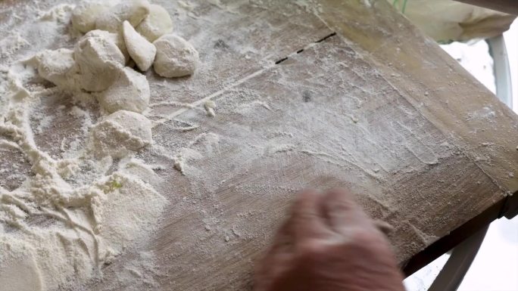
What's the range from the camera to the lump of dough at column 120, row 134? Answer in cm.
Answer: 67.0
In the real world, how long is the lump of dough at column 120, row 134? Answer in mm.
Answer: 52
